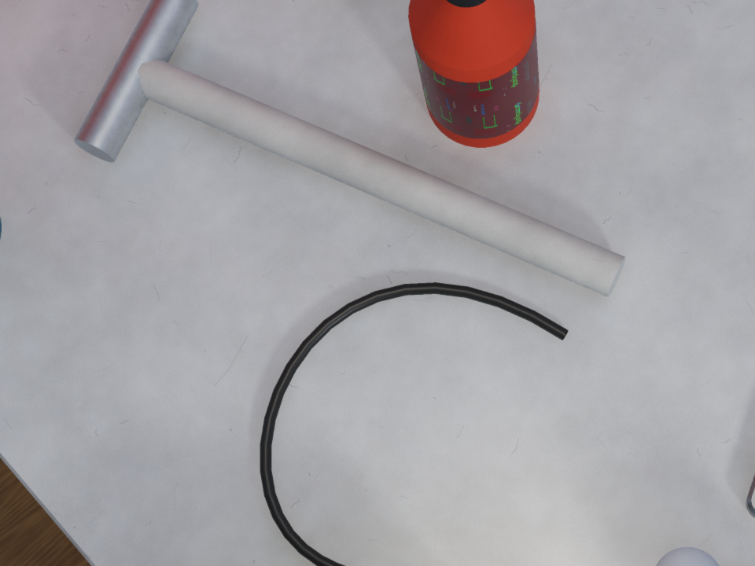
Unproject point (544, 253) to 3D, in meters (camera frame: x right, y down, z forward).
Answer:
(0.094, -0.017, 1.017)

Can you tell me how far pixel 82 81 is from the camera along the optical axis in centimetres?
110.3

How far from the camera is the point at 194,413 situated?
1038 mm

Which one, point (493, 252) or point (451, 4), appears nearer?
point (451, 4)

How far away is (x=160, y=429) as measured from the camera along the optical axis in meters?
1.04

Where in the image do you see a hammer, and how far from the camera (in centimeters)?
(320, 152), 104.7 centimeters

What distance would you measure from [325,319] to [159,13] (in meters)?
0.21

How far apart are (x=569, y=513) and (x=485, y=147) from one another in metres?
0.22

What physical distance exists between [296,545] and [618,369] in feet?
0.68

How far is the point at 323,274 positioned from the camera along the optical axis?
1.05 meters

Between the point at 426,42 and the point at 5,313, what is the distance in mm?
306

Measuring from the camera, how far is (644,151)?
3.454 ft

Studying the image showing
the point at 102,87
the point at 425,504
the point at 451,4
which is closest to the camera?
the point at 451,4

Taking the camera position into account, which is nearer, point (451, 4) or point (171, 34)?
point (451, 4)

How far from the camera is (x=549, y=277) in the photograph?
1.04 m

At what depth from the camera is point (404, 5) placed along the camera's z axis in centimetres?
109.5

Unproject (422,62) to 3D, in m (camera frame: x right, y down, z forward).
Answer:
(0.024, -0.119, 0.979)

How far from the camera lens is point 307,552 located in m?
1.00
